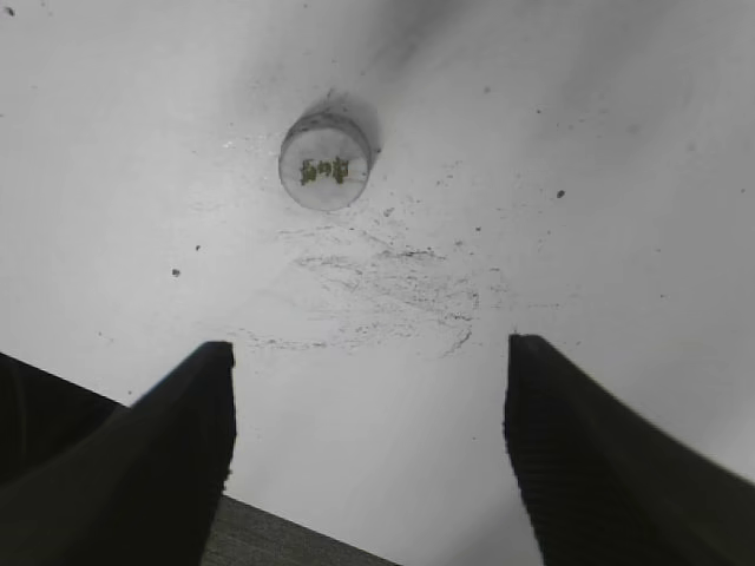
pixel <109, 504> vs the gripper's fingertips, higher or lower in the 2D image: lower
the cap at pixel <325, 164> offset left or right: 14 millimeters to the left
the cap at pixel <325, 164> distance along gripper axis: 79 millimeters
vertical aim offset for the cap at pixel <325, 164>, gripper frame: 26 millimeters up
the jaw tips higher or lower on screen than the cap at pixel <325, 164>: lower
